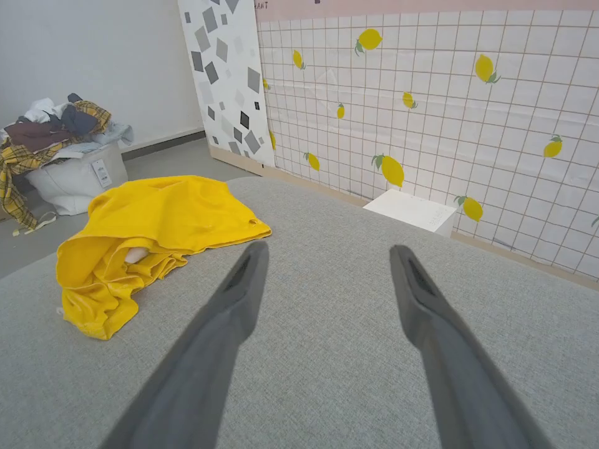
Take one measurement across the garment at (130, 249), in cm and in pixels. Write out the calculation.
Real span ≈ 22.7 cm
Edges: (62, 294), (227, 187)
Span in pixels = √((227 - 62)² + (294 - 187)²) = 197 px
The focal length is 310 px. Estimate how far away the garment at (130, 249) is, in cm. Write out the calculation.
Depth = focal length × real span / span in pixels = 310 × 22.7 / 197 = 35.7 cm
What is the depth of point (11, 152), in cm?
105.1
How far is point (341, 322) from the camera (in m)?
0.27
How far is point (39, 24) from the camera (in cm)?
128.3
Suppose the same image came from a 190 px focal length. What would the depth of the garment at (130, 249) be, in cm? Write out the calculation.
Depth = focal length × real span / span in pixels = 190 × 22.7 / 197 = 21.9 cm
